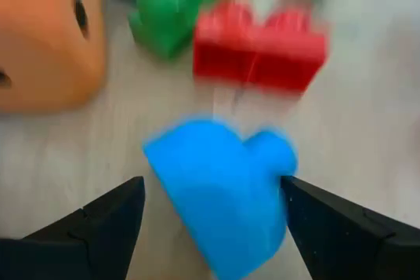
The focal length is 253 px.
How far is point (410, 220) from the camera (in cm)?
12.3
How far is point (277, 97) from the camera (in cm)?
14.3
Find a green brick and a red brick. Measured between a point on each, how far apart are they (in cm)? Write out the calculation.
Green brick: pixel (166, 28), depth ≈ 13.5 cm
Red brick: pixel (260, 51), depth ≈ 12.4 cm
Difference across the image ≈ 5.0 cm
Depth difference = 13.5 − 12.4 = 1.1 cm
Straight-line distance = √(difference across the image² + depth difference²) = √(5.0² + 1.1²) = 5.1 cm
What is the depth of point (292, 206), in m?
0.09
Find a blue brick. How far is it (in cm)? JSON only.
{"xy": [225, 195], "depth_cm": 9.6}
